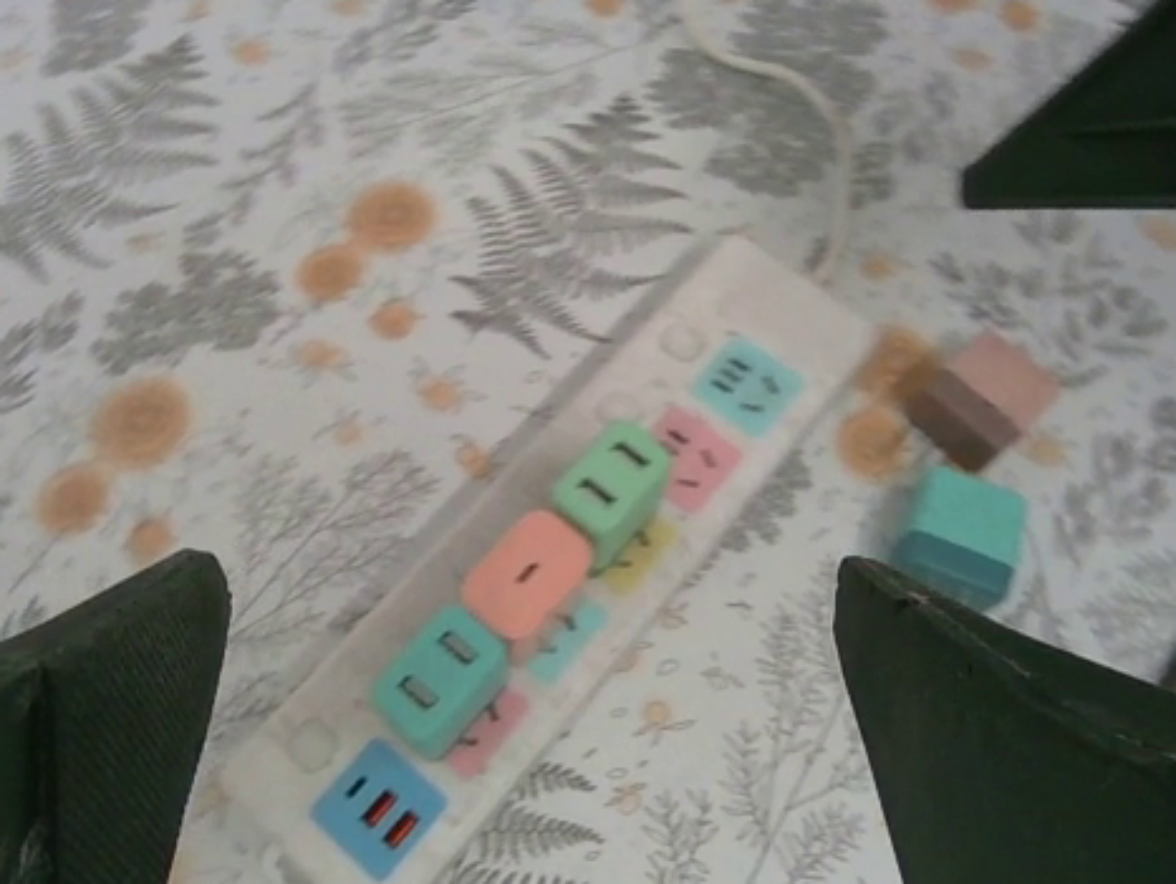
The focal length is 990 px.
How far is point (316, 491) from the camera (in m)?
0.41
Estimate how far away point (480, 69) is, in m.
0.50
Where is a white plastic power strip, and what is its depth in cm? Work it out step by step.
Pixel: (321, 756)
Edge pixels: (466, 508), (629, 645)
Size in pixels = √((629 - 466)² + (645 - 508)²) = 213 px
Real size ≈ 7.8 cm
Distance from the camera = focal length · real size / size in pixels = 990 · 7.8 / 213 = 36.3 cm
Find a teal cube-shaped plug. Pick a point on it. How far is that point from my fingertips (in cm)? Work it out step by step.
Where the fingertips would meet: at (526, 574), depth ≈ 14.9 cm
Teal cube-shaped plug: at (967, 521), depth ≈ 37.4 cm
Ahead = object depth - fingertip depth = 37.4 - 14.9 = 22.5 cm
Right of the fingertips ≈ 17.0 cm
Down from the fingertips ≈ 0.9 cm
Straight-line distance = √(ahead² + right² + down²) = √(22.5² + 17.0² + 0.9²) = 28.2 cm
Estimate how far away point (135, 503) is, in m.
0.41
